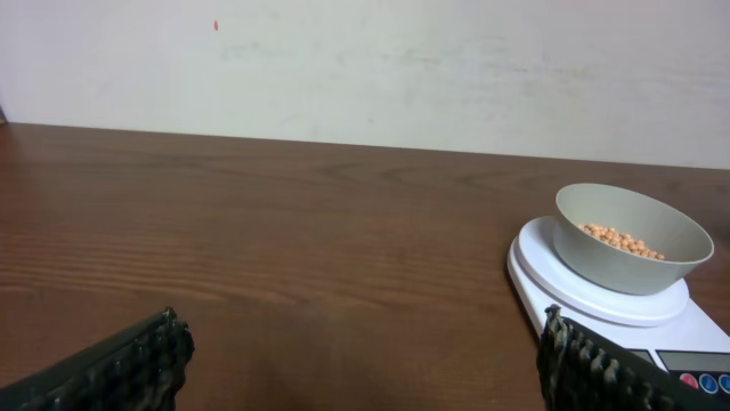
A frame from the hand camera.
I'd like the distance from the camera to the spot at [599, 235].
Roughly 35.6 cm.
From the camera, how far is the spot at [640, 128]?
Roughly 61.3 cm.
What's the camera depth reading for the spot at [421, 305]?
Roughly 32.9 cm.
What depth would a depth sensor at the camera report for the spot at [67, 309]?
Roughly 29.5 cm.
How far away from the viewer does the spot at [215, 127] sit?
Roughly 60.6 cm.
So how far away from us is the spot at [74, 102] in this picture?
Roughly 58.4 cm.
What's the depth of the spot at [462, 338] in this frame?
Roughly 30.2 cm.
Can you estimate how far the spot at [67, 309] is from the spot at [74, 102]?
Roughly 44.3 cm.
